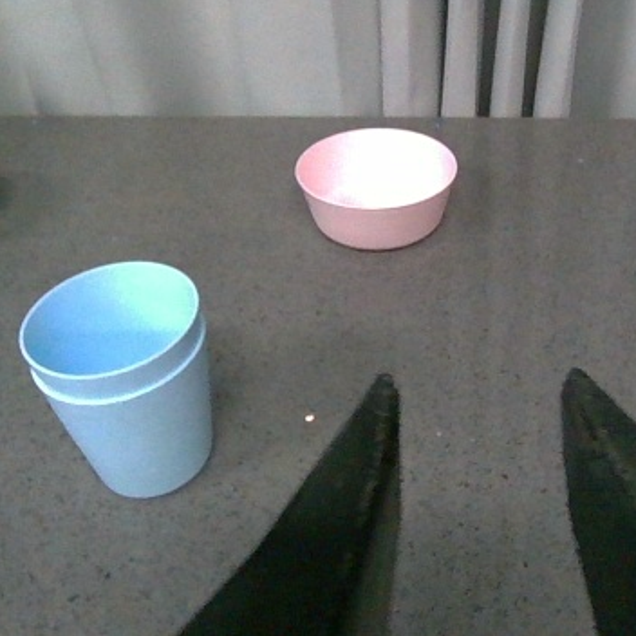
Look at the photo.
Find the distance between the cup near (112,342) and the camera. 35.7 cm
